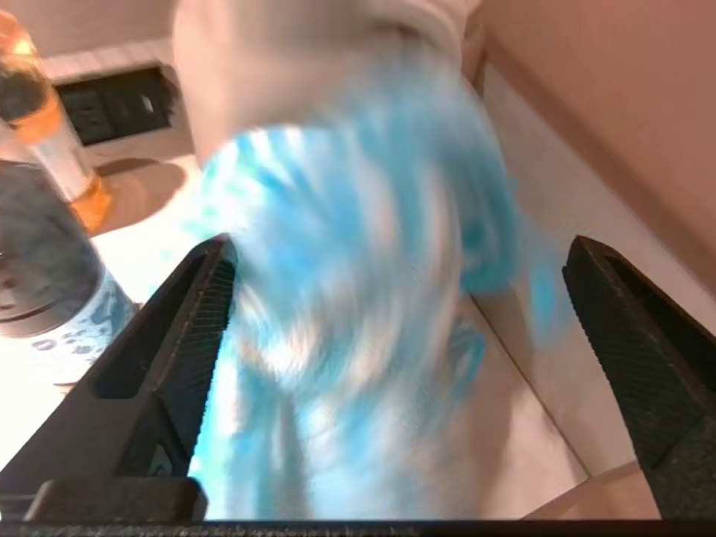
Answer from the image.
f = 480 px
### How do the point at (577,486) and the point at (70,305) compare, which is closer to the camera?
the point at (70,305)

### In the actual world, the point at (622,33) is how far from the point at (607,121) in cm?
3.6 cm

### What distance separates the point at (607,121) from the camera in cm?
21.3 cm

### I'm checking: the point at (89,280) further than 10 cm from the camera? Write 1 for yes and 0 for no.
1

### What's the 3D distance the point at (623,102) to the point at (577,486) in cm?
21.7 cm

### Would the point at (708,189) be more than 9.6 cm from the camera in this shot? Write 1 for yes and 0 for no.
1

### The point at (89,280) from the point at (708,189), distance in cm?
27.3 cm

